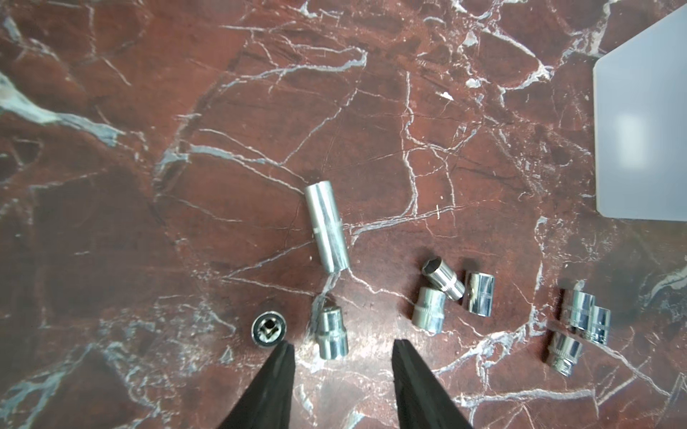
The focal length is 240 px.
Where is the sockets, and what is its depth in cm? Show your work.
Position in the image: (480, 293)
Endpoints: (467, 293), (493, 295)
Apparent span = √((493 - 467)² + (295 - 293)²) = 26 px
Actual span ≈ 1.6 cm
Depth = focal length · actual span / apparent span = 240 · 1.6 / 26 = 14.8 cm
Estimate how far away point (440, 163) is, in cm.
17.1
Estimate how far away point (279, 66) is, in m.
0.145
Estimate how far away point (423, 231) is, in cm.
16.5
